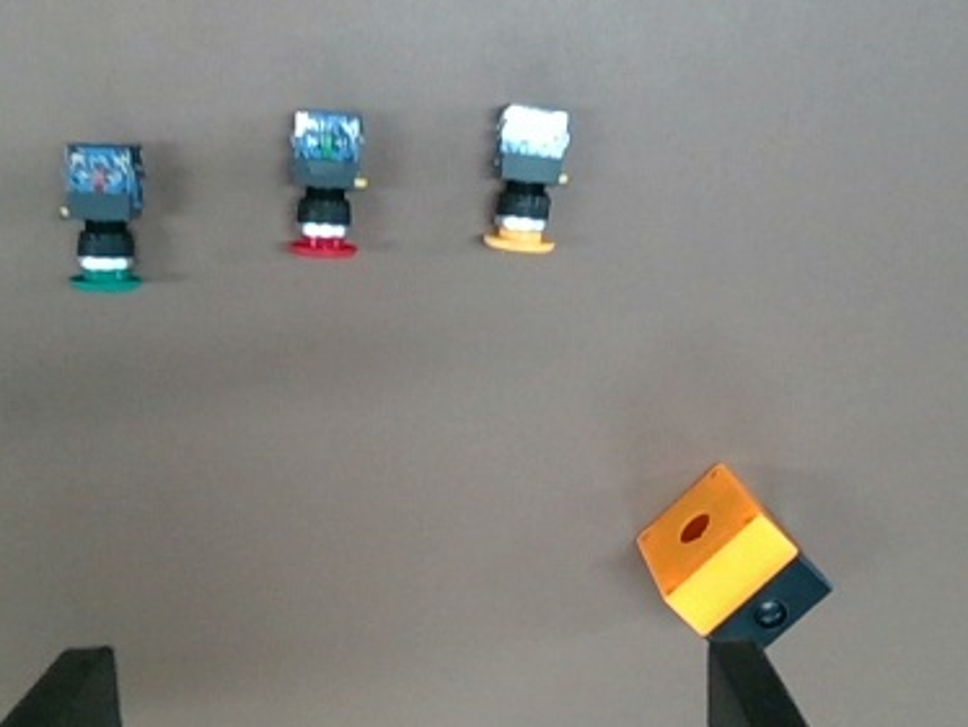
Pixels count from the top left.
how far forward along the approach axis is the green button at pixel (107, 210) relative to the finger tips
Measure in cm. 37
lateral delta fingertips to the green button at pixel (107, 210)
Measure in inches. left: 7
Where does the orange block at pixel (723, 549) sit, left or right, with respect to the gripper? right
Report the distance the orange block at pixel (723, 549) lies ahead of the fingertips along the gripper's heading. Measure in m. 0.37
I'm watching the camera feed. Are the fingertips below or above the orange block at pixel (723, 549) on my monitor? below
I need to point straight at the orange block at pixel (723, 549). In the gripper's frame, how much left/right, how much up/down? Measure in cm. right: 15, down: 12
